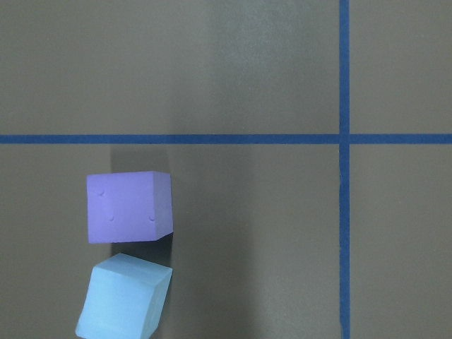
Q: Let me know whether the purple block at column 129, row 204 exceeds 200 mm in width.
A: Nope
